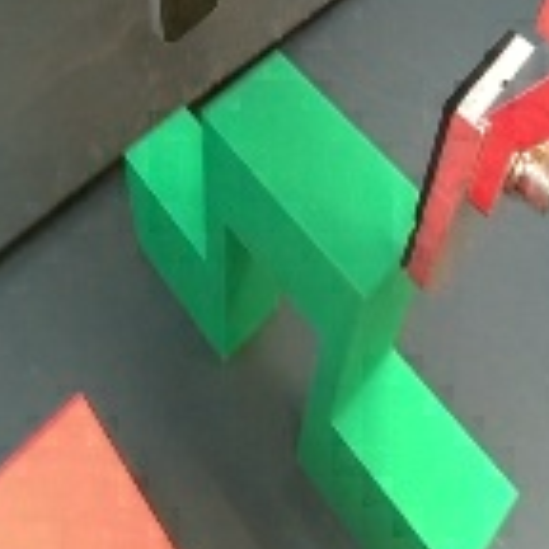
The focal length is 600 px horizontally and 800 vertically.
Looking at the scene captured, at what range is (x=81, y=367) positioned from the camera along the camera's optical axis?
0.787 ft

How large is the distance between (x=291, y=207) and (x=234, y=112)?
0.03 meters

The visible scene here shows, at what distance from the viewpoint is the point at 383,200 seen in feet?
0.51

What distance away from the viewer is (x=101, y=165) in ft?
0.88

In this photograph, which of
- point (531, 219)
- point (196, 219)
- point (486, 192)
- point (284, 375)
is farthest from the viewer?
point (531, 219)

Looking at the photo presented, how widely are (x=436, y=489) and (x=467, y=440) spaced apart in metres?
0.02

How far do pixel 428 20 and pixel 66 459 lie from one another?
275 mm

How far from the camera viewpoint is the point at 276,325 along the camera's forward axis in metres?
0.25

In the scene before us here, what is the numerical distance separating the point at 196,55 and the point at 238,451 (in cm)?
14.7

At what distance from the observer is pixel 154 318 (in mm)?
251

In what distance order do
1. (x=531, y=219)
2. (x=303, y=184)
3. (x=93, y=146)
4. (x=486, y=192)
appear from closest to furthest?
(x=486, y=192)
(x=303, y=184)
(x=93, y=146)
(x=531, y=219)

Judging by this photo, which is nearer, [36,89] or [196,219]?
[196,219]

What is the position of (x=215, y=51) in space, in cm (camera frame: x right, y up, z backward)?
(-3.0, 8.4, -29.6)

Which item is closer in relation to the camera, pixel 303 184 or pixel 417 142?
pixel 303 184

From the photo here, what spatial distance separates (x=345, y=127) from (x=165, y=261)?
105 mm

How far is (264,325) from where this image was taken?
0.831ft

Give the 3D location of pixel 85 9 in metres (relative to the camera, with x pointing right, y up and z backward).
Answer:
(-0.084, 0.088, -0.258)

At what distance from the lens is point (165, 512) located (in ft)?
0.72

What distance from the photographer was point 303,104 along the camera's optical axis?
0.17 meters

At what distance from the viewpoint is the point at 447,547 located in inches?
6.93

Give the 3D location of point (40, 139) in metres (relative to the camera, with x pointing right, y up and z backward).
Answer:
(-0.102, 0.044, -0.254)

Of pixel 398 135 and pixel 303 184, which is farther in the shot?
pixel 398 135

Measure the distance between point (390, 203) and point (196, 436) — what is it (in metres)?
0.11
